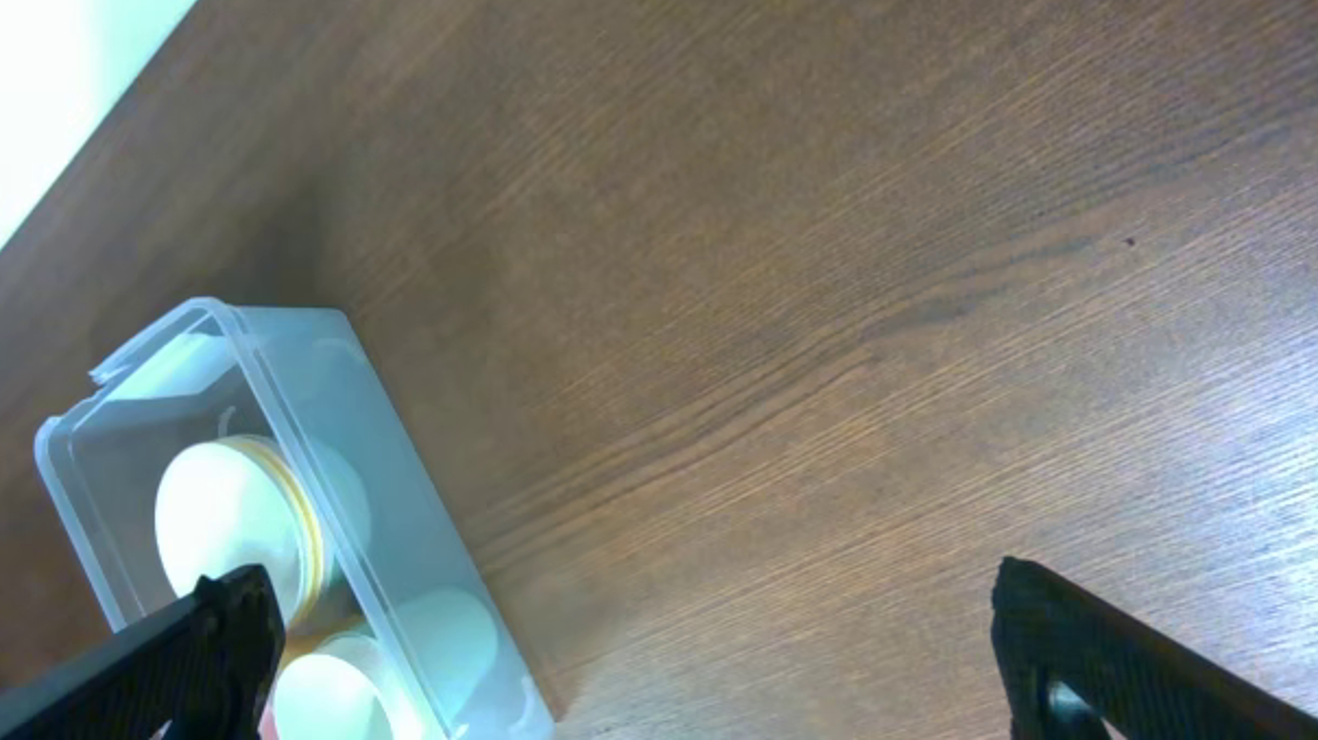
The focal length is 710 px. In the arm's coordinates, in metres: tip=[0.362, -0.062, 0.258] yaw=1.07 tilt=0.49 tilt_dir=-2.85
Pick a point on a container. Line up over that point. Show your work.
Container: at (249, 356)
Spot straight below the gripper: (819, 370)
Offset right in the picture ≈ -0.267 m
Offset up in the picture ≈ 0.004 m
Picture right, in the arm's axes = (cos(yaw), sin(yaw)) = (cos(1.07), sin(1.07)) = (0.480, 0.877)
Picture up, in the arm's axes = (-sin(yaw), cos(yaw)) = (-0.877, 0.480)
Move = offset right × picture right + offset up × picture up = -0.267 × (0.480, 0.877) + 0.004 × (-0.877, 0.480) = (-0.132, -0.232) m
Target = tip + move = (0.362, -0.062) + (-0.132, -0.232) = (0.230, -0.294) m
Distance to move = √((-0.132)² + (-0.232)²) = 0.267 m
Lined up before the move (within 0.02 m)? 0.267 ≥ 0.02, so no
